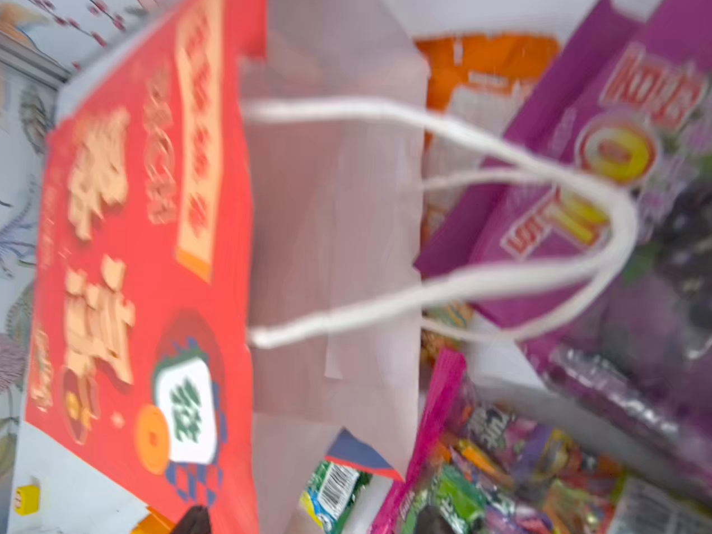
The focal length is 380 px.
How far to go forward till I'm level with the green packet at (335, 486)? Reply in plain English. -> Around 10.3 centimetres to go.
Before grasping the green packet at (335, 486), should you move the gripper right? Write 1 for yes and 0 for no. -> 1
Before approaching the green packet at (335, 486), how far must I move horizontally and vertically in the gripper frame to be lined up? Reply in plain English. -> Go 1.4 centimetres right and 10.4 centimetres down.
